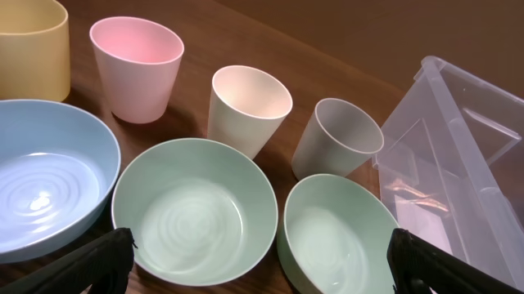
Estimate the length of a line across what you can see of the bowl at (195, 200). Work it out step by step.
Actual size: about 11.4 cm
Edges: (137, 246), (262, 172)
Size in the image = sqrt((262 - 137)^2 + (246 - 172)^2) = 145 px
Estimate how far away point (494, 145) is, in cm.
37.5
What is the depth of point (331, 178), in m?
0.26
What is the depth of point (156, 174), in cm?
22.1
